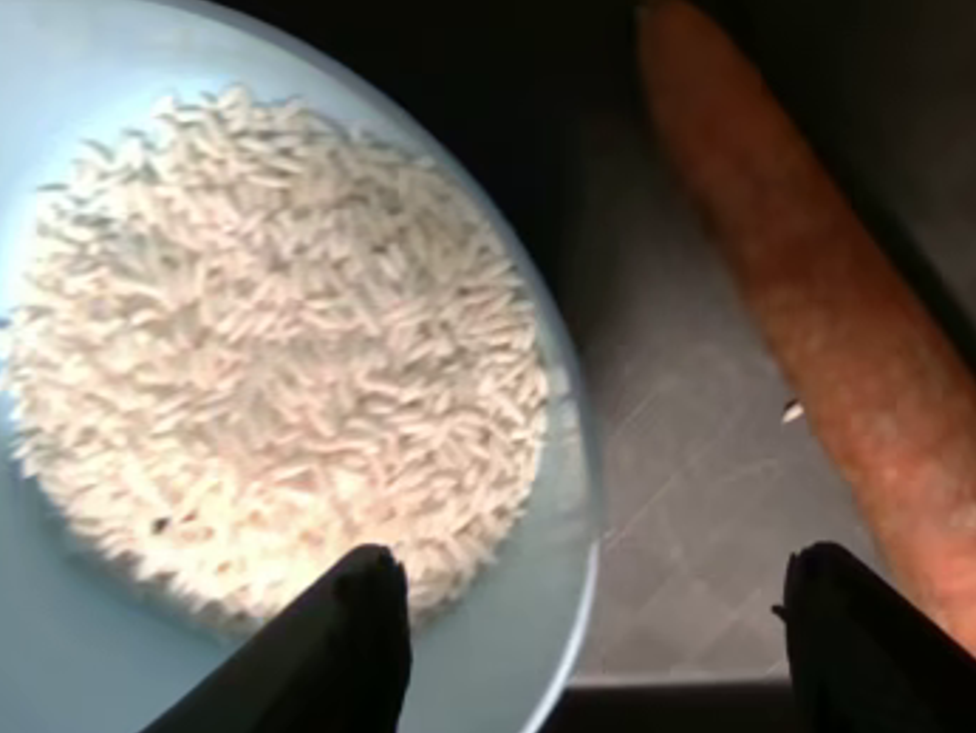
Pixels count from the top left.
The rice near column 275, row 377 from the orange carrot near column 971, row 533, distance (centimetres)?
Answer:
10.2cm
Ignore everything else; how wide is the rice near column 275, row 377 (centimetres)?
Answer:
8.9cm
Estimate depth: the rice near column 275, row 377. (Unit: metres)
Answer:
0.138m
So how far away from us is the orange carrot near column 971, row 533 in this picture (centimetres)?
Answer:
12.5cm
